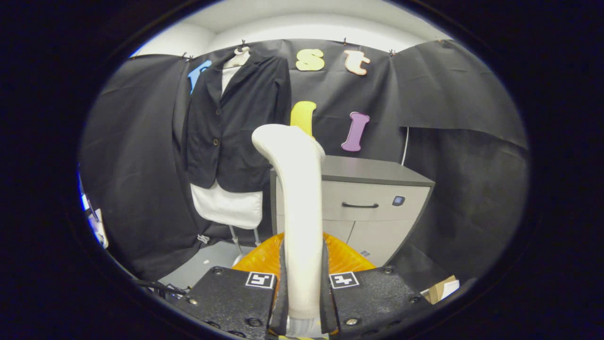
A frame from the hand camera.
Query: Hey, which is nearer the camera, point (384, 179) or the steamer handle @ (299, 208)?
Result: Going with the steamer handle @ (299, 208).
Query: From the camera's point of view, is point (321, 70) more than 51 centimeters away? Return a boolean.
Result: True
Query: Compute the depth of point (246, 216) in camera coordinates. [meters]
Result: Roughly 0.523 meters.
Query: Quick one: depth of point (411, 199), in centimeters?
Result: Around 41.0 centimeters.
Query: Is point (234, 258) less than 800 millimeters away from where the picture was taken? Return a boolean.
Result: False
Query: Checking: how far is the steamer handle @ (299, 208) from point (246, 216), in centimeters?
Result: Best guess: 49.4 centimeters.
